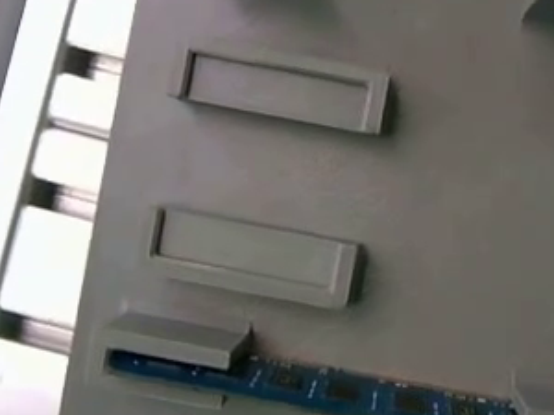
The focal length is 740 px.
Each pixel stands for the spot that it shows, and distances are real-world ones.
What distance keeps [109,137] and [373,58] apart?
3.06 inches

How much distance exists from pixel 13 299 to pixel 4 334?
0.012 metres

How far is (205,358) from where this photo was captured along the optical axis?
188 mm

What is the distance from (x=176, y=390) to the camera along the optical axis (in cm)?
18.9

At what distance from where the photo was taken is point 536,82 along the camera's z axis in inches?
7.71

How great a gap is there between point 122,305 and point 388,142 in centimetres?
8.8

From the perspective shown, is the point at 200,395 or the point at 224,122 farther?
the point at 224,122

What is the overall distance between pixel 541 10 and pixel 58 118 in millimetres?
142

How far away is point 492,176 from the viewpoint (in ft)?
0.652

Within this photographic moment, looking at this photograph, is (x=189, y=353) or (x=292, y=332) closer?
(x=189, y=353)

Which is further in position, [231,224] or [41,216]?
[41,216]

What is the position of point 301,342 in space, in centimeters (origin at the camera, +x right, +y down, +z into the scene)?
(0.7, 3.8, 20.9)

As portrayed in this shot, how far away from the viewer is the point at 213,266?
20.1 cm

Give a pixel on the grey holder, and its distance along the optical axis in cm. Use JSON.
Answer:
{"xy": [264, 260], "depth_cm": 20.0}

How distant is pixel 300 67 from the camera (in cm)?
19.4

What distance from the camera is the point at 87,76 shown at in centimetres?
22.7

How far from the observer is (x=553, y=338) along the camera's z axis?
198 mm

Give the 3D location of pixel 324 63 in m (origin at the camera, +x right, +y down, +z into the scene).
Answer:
(0.013, -0.038, 0.194)
